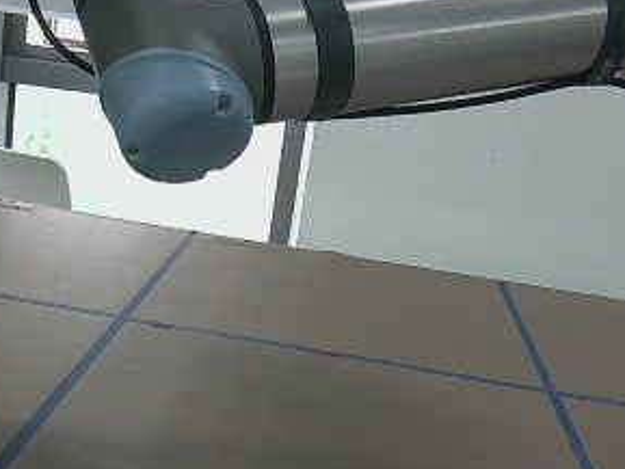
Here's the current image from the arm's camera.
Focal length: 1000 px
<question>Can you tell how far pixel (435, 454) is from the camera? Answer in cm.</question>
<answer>74.7 centimetres</answer>
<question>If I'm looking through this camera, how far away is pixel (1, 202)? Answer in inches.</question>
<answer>51.1 inches</answer>
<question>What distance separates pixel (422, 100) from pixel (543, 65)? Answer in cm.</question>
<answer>6.8 centimetres</answer>
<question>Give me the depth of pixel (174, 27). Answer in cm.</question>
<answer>50.2 centimetres</answer>
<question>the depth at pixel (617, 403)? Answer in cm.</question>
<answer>92.6 centimetres</answer>
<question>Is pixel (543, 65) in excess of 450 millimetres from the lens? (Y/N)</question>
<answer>Y</answer>
